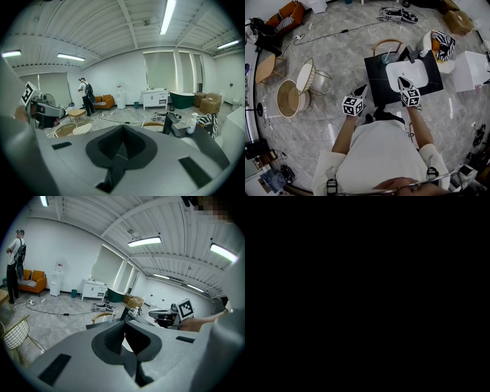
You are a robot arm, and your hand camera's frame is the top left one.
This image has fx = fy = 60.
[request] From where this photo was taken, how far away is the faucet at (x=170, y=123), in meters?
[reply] approximately 0.29 m
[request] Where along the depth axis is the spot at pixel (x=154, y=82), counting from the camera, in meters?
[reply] approximately 2.37 m
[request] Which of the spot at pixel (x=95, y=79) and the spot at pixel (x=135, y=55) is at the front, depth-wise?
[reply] the spot at pixel (x=135, y=55)
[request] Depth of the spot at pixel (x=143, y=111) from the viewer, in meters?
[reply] approximately 2.22 m
